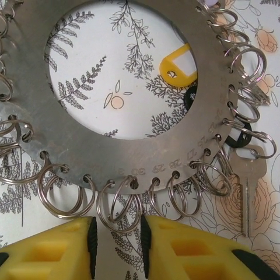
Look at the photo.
Aligning the TCP with the yellow tag at (x=178, y=61) requires a shift to the right.
The camera is separated from the yellow tag at (x=178, y=61) by 13.9 cm.
Along the gripper's pointing direction, the bare silver key at (x=247, y=186) lies ahead of the fingertips by 3.8 cm.
